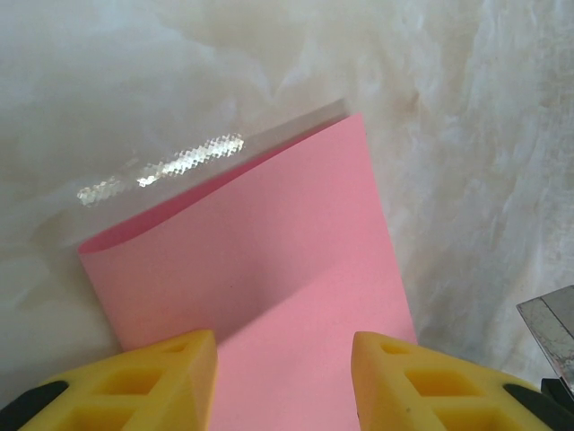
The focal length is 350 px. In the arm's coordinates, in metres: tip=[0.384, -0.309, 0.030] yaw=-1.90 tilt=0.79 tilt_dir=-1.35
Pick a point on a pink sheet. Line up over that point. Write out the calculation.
Pink sheet: pixel (272, 255)
Where the gripper would land: (254, 331)
Gap right in the picture ≈ 0.006 m
Gap up in the picture ≈ 0.022 m
Picture right, in the arm's axes = (cos(yaw), sin(yaw)) = (cos(-1.90), sin(-1.90)) = (-0.323, -0.946)
Picture up, in the arm's axes = (-sin(yaw), cos(yaw)) = (0.946, -0.323)
Move = gap right · picture right + gap up · picture up = 0.006 · (-0.323, -0.946) + 0.022 · (0.946, -0.323) = (0.019, -0.013) m
New position = tip + move = (0.384, -0.309) + (0.019, -0.013) = (0.403, -0.322) m
Distance to move = √(0.019² + (-0.013)²) = 0.023 m
Lined up already (within 0.02 m)? 0.023 ≥ 0.02, so no
